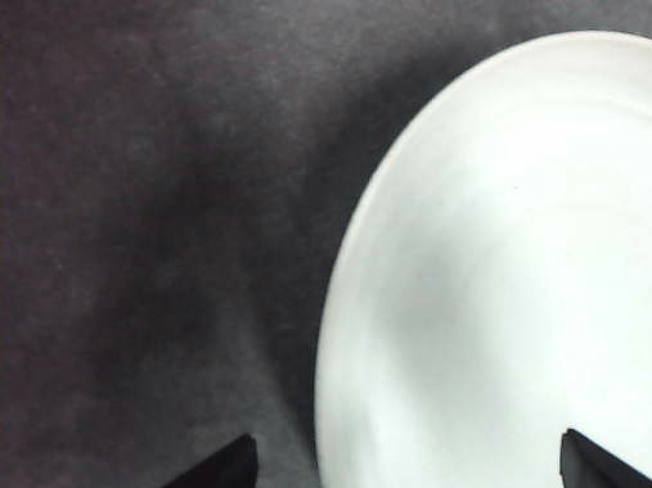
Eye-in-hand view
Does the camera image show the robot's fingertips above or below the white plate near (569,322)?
In the camera image, the robot's fingertips are below the white plate near (569,322).
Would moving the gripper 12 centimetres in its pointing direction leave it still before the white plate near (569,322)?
No
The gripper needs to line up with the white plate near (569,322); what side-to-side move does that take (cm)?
5.1 centimetres right to line up with the white plate near (569,322).
